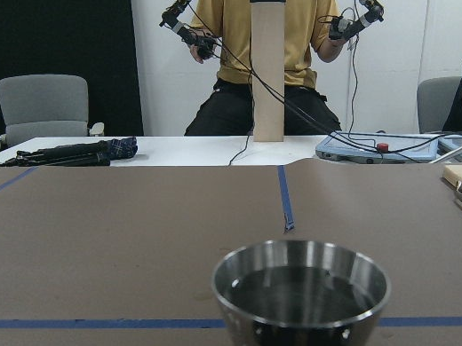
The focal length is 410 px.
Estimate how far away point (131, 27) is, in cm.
220.0
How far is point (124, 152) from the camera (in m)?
1.080
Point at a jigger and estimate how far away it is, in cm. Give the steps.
Location: (298, 342)
Opposite edges: (226, 322), (376, 322)
Apparent size = 376 - 226 = 150 px
True size: about 6.5 cm
Distance = focal length * true size / apparent size = 410 * 6.5 / 150 = 17.8 cm
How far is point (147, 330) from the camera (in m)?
0.294
